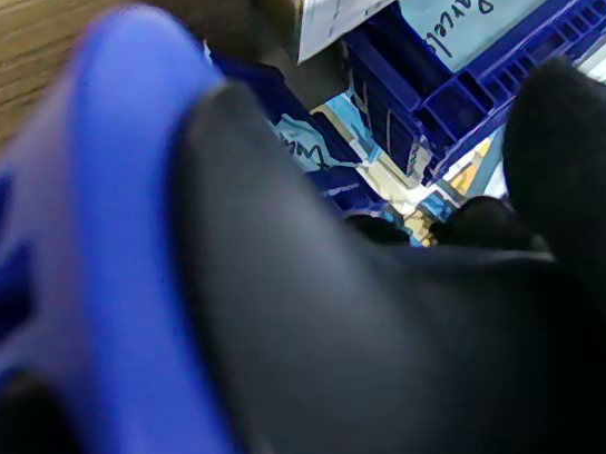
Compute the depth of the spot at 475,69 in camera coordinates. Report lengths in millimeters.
It's 418 mm away.

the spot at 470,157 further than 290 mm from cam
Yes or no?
yes

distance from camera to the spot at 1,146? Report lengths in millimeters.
Roughly 325 mm from the viewpoint.

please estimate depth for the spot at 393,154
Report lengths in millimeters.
I'd estimate 591 mm.

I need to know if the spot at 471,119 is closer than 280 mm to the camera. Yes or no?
no

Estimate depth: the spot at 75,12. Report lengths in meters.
I'd say 0.273 m.

